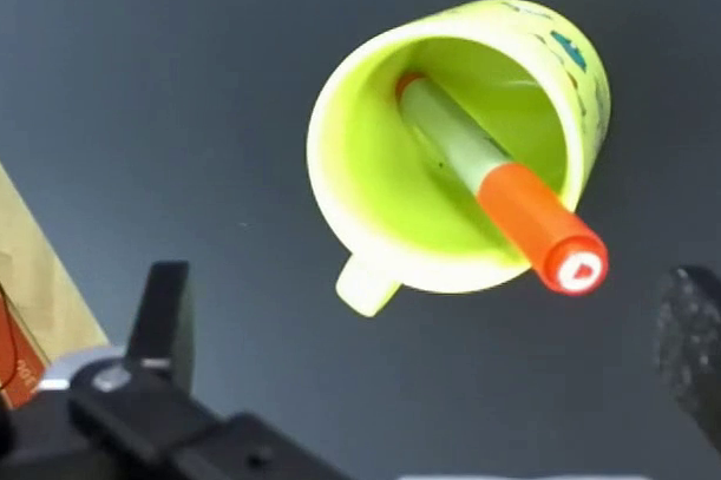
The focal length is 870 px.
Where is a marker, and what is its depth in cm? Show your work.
Position in the image: (505, 185)
Edge pixels: (479, 205), (521, 163)
Apparent size = √((521 − 479)² + (205 − 163)²) = 59 px
Real size ≈ 1.8 cm
Depth = focal length × real size ÷ apparent size = 870 × 1.8 ÷ 59 = 26.5 cm
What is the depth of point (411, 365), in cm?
40.2
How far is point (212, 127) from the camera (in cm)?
40.9
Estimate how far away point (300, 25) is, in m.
0.374
